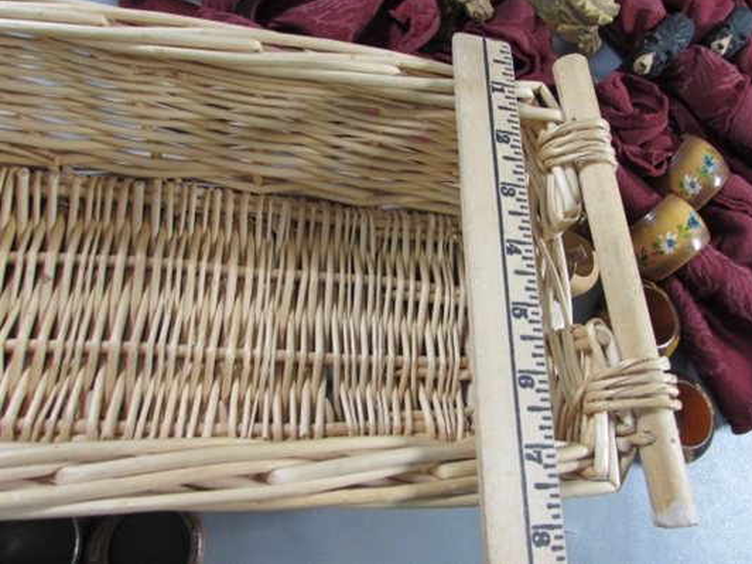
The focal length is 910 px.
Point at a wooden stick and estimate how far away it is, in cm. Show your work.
Location: (626, 300)
Edge pixels: (567, 58), (677, 525)
Apparent span = sqrt((677 - 567)^2 + (525 - 58)^2) = 480 px
True span: about 17.3 cm
Depth = focal length * true span / apparent span = 910 * 17.3 / 480 = 32.8 cm
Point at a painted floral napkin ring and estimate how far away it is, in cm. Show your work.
Location: (694, 419)
Edge pixels: (687, 376), (697, 458)
Apparent span = sqrt((697 - 687)^2 + (458 - 376)^2) = 83 px
True span: about 4.1 cm
Depth = focal length * true span / apparent span = 910 * 4.1 / 83 = 45.0 cm
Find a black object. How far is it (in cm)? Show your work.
Location: (660, 47)
Edge pixels: (629, 72), (690, 19)
Apparent span = sqrt((690 - 629)^2 + (72 - 19)^2) = 81 px
True span: about 4.6 cm
Depth = focal length * true span / apparent span = 910 * 4.6 / 81 = 51.7 cm
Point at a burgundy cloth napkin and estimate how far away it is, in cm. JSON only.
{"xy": [731, 269], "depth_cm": 47.6}
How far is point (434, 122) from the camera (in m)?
0.390
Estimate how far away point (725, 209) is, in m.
0.508
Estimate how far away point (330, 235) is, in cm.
42.2
